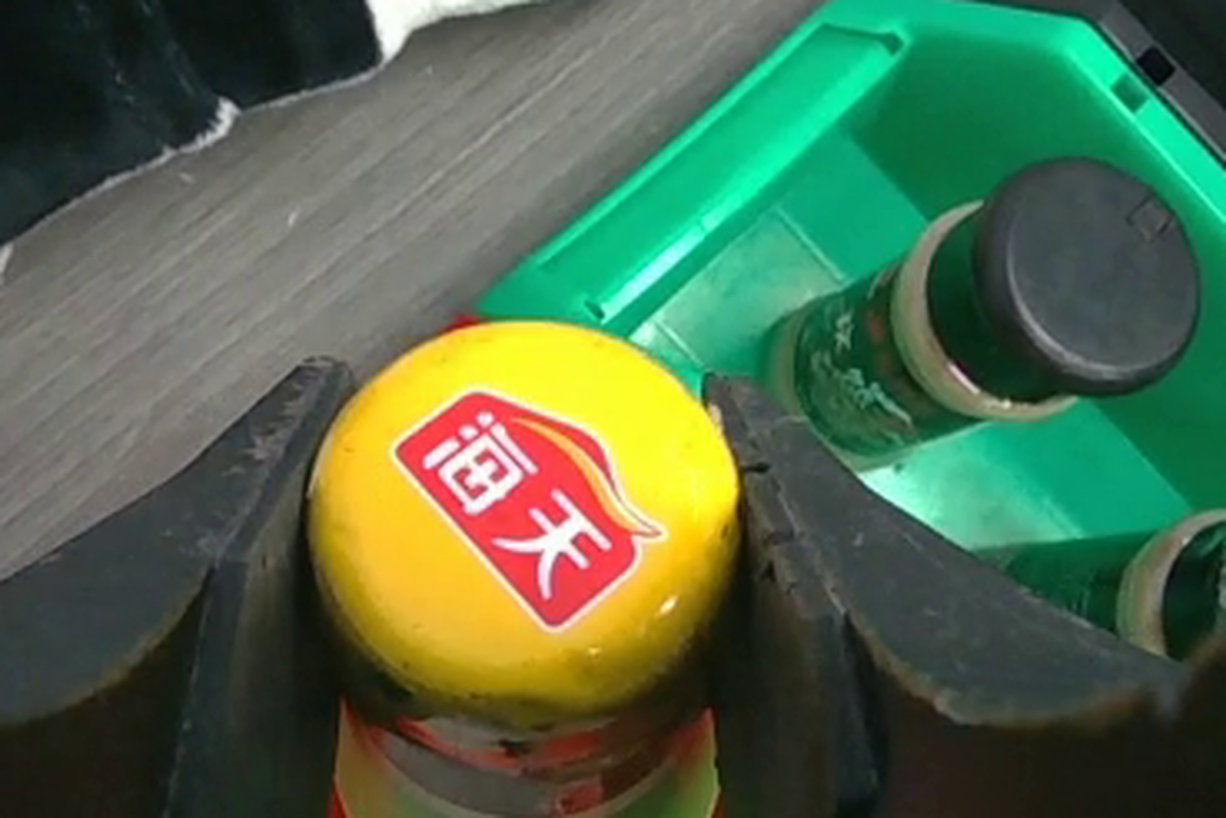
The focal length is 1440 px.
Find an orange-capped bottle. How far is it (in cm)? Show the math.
Position in the image: (519, 477)
Edges: (343, 665), (696, 665)
Span in pixels = 696 - 343 = 353 px
Real span ~ 2.6 cm
Depth = focal length * real span / span in pixels = 1440 * 2.6 / 353 = 10.6 cm
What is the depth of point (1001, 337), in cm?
23.4
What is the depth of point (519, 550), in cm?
10.4
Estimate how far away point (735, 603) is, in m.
0.109
